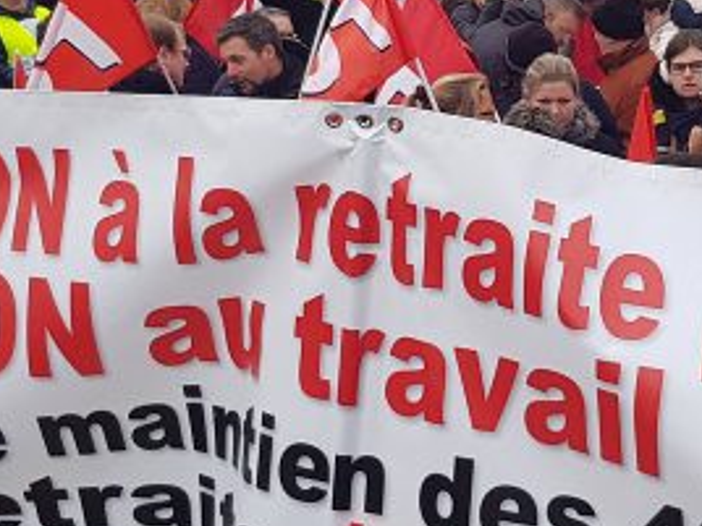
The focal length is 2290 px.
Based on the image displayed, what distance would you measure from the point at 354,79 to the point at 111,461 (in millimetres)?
2844

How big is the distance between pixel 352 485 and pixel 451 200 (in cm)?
46

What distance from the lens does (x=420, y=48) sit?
7239 millimetres

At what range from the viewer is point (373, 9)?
20.9 feet

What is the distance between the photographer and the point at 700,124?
804 centimetres

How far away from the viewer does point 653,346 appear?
3290mm

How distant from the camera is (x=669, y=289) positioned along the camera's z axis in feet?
10.8

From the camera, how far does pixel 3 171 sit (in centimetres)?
372

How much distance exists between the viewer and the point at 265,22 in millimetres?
7515

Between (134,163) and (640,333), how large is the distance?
2.89 feet

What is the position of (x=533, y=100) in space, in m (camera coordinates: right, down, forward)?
(0.55, -0.49, 6.85)

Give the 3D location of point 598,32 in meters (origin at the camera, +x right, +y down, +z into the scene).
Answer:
(1.00, -0.93, 9.17)

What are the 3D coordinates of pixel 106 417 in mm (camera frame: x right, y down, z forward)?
(-392, 247, 3687)

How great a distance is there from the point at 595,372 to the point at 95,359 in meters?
0.84

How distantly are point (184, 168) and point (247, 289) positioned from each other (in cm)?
22

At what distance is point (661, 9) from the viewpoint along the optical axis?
1020 centimetres

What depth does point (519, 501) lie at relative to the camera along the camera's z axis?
3392 mm

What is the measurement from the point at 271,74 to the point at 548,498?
428 centimetres
